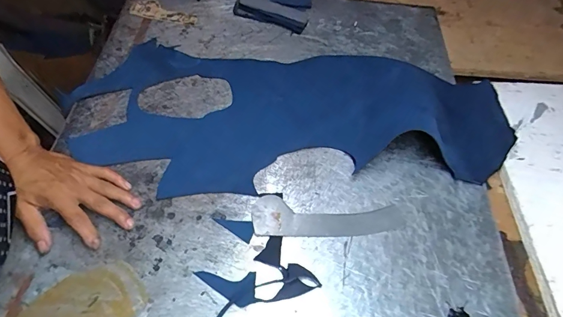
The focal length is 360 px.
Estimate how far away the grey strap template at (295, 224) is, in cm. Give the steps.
Opposite edges: (251, 214), (404, 220)
True size ~ 20.9 cm
Size in the image = sqrt((404 - 251)**2 + (220 - 214)**2) = 153 px
Depth = focal length * true size / size in the image = 360 * 20.9 / 153 = 49.2 cm
